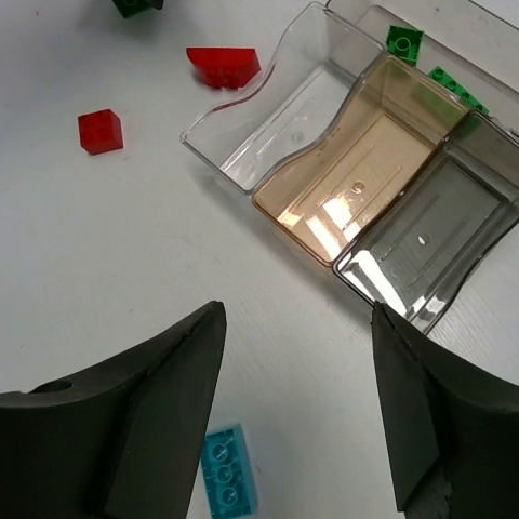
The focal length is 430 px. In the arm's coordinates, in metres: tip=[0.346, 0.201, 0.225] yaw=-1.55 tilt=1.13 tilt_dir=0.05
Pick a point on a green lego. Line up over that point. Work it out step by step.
Green lego: at (403, 42)
Going straight down, the gripper lands at: (322, 345)
Offset right in the picture ≈ 0.073 m
Offset up in the picture ≈ 0.266 m
Picture right, in the arm's axes = (cos(yaw), sin(yaw)) = (cos(-1.55), sin(-1.55)) = (0.021, -1.000)
Picture up, in the arm's axes = (-sin(yaw), cos(yaw)) = (1.000, 0.021)
Move = offset right · picture right + offset up · picture up = 0.073 · (0.021, -1.000) + 0.266 · (1.000, 0.021) = (0.268, -0.067) m
Goal = tip + move = (0.346, 0.201) + (0.268, -0.067) = (0.614, 0.134) m
Distance to move = √(0.268² + (-0.067)²) = 0.276 m
Lined up before moving (within 0.02 m)? 0.276 ≥ 0.02, so no
